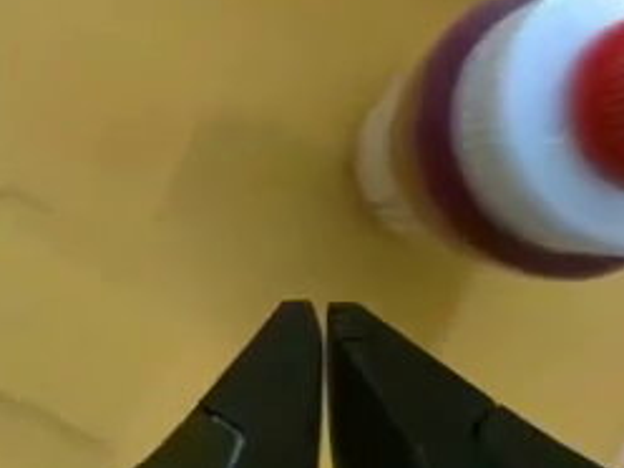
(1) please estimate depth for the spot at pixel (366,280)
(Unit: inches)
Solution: About 6.8 inches from the camera.
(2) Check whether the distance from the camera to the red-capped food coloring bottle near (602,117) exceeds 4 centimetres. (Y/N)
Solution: Y
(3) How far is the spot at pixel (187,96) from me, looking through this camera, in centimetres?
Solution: Somewhere near 17.0 centimetres.
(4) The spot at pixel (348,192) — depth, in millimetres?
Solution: 172 millimetres.
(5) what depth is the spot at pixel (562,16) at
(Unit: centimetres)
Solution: Approximately 8.1 centimetres.
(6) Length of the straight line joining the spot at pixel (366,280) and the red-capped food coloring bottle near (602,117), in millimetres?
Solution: approx 99 millimetres
